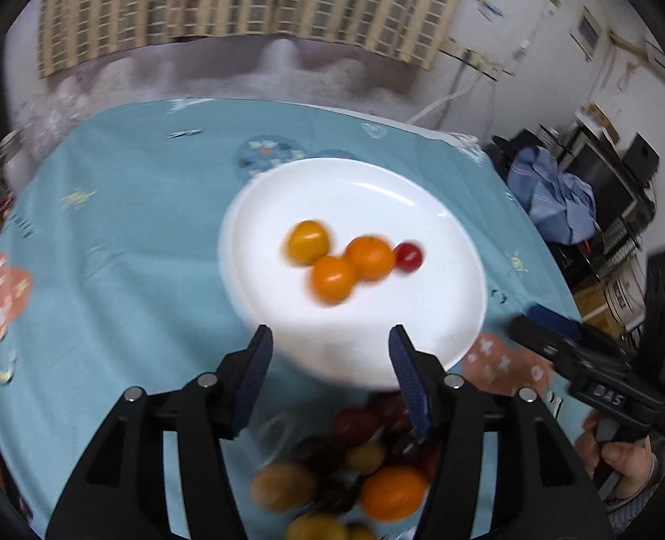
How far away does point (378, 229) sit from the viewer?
281mm

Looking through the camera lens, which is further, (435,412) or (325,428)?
(325,428)

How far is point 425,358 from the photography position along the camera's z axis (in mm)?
90

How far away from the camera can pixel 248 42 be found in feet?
1.902

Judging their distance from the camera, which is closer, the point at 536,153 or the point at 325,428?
the point at 325,428

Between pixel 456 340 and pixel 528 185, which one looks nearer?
pixel 456 340

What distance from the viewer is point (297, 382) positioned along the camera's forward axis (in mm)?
181

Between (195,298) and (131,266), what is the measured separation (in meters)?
0.073

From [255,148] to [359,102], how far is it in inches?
29.68

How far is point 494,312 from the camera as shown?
0.854 ft

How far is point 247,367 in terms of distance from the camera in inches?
3.44

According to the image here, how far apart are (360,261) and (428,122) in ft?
3.248

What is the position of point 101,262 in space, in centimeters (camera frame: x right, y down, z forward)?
(-21.6, -0.5, 17.7)

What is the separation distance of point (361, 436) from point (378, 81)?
1.029 meters

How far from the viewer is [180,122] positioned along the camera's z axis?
0.319 m

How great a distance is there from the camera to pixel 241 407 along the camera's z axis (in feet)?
0.241

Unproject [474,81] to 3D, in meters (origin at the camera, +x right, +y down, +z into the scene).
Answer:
(0.588, -0.768, 0.761)

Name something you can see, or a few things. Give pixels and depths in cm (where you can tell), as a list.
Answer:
- white plate (372,196): 30.1 cm
- blue cloth (552,196)
